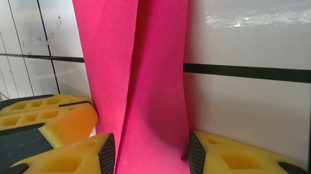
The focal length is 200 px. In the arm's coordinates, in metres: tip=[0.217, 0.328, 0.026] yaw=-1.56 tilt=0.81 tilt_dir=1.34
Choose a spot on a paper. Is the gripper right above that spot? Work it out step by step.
Paper: at (137, 45)
Going straight down, the gripper lands at: (165, 133)
Error right in the image ~ -0.017 m
Error up in the image ~ 0.042 m
Image right, in the arm's axes = (cos(yaw), sin(yaw)) = (cos(-1.56), sin(-1.56)) = (0.011, -1.000)
Image up, in the arm's axes = (-sin(yaw), cos(yaw)) = (1.000, 0.011)
Move = error right * image right + error up * image up = -0.017 * (0.011, -1.000) + 0.042 * (1.000, 0.011) = (0.042, 0.017) m
New position = tip + move = (0.217, 0.328) + (0.042, 0.017) = (0.259, 0.345) m
Distance to move = sqrt(0.042**2 + 0.017**2) = 0.045 m
Lined up (within 0.02 m)? 0.045 >= 0.02, so no
